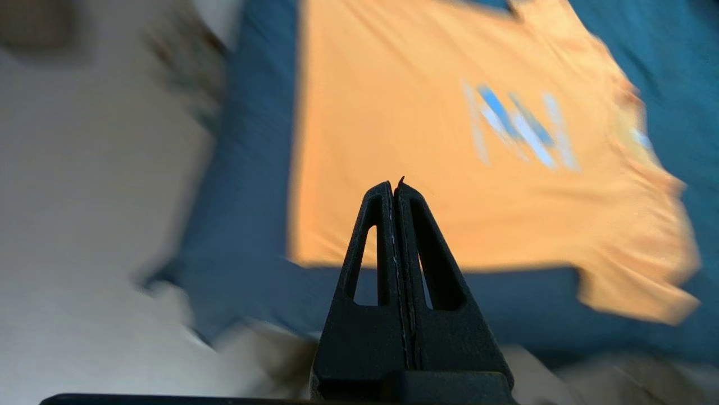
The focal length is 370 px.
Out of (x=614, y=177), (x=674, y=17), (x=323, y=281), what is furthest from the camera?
(x=674, y=17)

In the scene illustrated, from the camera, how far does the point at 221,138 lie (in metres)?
0.435

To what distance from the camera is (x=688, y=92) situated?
71.0cm

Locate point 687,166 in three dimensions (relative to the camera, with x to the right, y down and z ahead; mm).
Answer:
(586, -72, 636)

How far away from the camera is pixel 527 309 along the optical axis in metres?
0.465

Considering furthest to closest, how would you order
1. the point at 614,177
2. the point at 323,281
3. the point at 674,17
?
the point at 674,17, the point at 614,177, the point at 323,281

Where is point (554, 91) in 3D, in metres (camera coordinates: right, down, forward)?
(0.325, -0.191, 0.596)

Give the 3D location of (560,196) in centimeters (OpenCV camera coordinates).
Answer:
(28.9, -1.6, 51.3)

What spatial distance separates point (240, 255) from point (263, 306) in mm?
67

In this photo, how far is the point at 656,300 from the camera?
0.500 metres

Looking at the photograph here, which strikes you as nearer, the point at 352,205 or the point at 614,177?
the point at 352,205

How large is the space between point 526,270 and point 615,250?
15.8cm

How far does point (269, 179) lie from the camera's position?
1.317ft

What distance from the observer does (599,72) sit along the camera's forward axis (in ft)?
2.111

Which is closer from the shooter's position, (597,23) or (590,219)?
(590,219)

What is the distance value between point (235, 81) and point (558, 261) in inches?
18.79

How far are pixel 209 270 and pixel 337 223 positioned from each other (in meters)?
0.148

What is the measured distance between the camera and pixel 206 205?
398 mm

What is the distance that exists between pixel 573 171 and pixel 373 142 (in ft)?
1.050

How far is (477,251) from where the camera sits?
1.465 ft

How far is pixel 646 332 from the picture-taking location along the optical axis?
0.509 m

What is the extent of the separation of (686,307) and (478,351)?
2.073 feet
